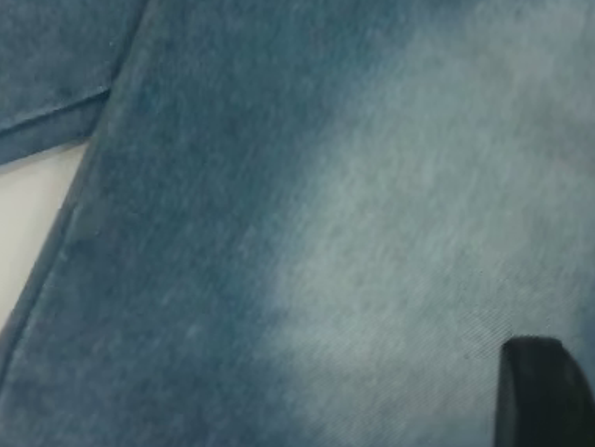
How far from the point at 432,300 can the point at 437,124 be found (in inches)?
2.23

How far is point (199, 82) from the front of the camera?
299 millimetres

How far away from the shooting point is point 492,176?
0.306m

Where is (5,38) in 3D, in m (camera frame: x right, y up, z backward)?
(-0.091, 0.058, -0.301)

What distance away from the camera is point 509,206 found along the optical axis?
305mm

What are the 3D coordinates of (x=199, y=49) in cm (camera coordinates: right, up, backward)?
(-3.1, 5.5, -30.0)

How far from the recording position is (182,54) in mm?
300

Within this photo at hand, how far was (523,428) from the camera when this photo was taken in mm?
102

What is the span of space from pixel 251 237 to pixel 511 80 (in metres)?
0.100

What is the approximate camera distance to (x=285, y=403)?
28.8 centimetres

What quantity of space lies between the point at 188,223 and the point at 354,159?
0.056 metres

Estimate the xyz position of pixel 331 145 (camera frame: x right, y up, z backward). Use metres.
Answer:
(0.011, 0.025, -0.301)

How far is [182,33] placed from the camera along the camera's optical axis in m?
0.301

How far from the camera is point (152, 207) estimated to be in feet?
0.959

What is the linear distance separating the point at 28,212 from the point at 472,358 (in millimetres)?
143

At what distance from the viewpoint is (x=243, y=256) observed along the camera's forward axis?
0.959 feet

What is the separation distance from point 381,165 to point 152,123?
72 millimetres

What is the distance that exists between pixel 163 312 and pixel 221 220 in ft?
0.107
